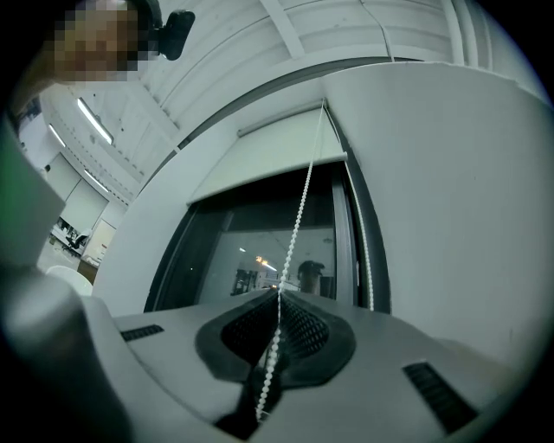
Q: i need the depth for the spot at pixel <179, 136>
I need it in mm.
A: Approximately 1369 mm.
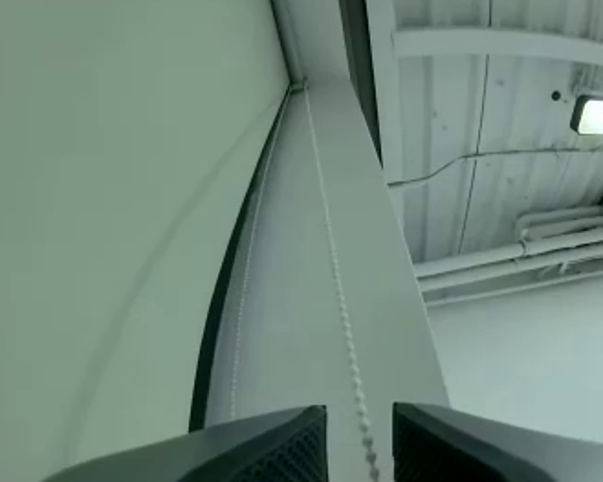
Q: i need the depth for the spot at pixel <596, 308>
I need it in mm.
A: Approximately 1491 mm.
